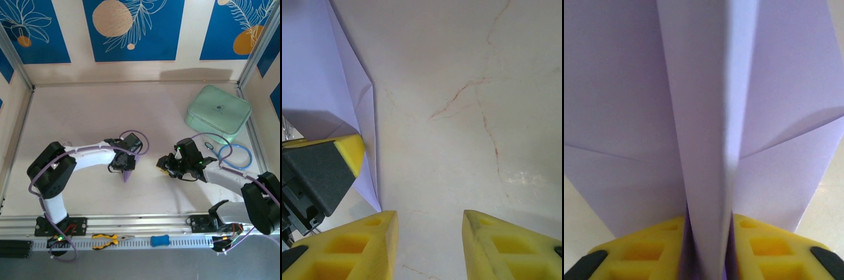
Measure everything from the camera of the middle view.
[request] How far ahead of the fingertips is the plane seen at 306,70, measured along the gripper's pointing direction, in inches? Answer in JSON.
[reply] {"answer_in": 5.0}
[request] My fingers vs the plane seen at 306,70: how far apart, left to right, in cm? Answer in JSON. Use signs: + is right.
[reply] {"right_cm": -10.5}
